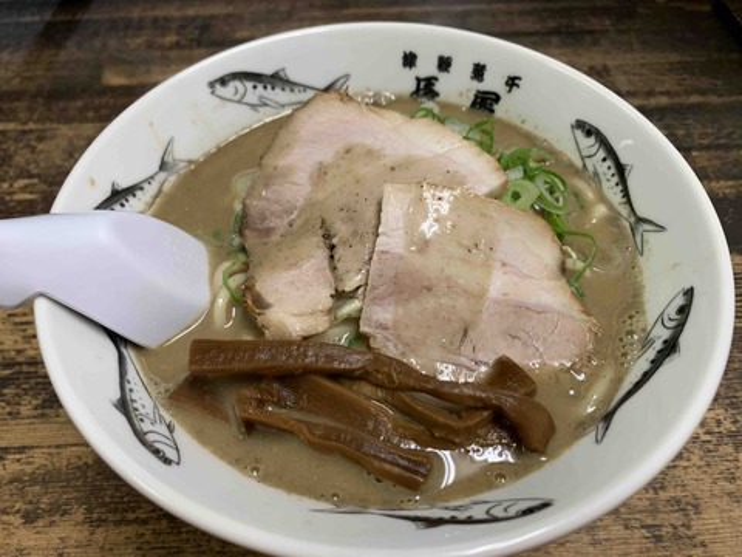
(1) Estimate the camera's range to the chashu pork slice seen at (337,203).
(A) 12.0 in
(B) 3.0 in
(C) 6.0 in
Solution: A
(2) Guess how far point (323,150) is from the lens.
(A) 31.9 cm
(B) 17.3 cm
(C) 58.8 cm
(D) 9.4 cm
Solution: A
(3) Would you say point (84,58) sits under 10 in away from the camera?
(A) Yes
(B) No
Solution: B
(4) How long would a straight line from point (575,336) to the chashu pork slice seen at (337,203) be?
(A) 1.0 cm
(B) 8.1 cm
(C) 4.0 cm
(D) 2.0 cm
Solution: B
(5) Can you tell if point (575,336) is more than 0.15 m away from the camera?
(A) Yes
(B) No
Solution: A
